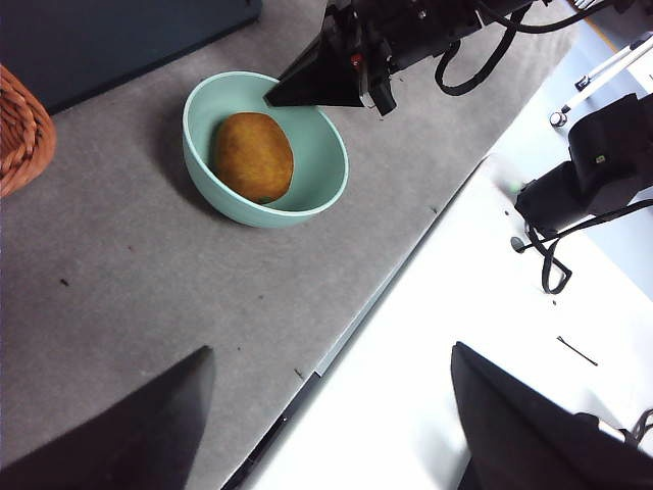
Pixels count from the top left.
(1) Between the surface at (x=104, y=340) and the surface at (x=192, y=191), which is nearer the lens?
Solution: The surface at (x=104, y=340).
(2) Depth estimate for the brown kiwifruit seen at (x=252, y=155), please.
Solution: 31.9 centimeters.
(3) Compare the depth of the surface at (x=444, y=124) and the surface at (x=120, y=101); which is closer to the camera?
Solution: The surface at (x=120, y=101).
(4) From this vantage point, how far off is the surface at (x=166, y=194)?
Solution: 32.9 centimeters.
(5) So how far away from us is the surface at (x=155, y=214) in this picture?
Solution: 32.0 centimeters.
